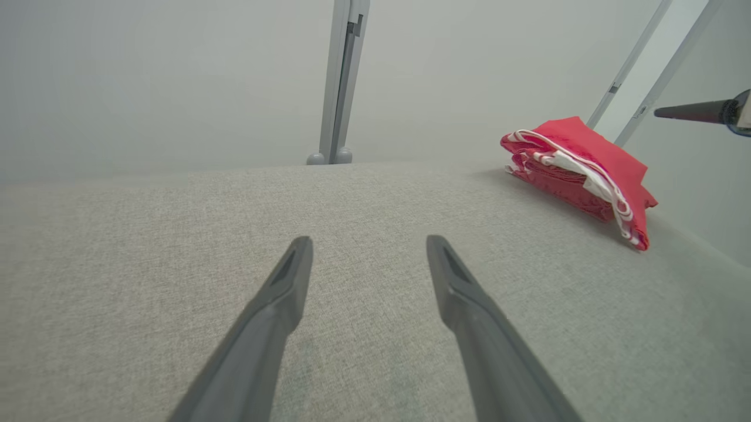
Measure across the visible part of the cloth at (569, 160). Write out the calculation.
Physical span ≈ 18.0 cm
Edges: (519, 130), (648, 207)
Apparent span = √((648 - 519)² + (207 - 130)²) = 150 px
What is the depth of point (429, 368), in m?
0.15
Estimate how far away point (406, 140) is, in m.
0.71
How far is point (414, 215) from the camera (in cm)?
25.9
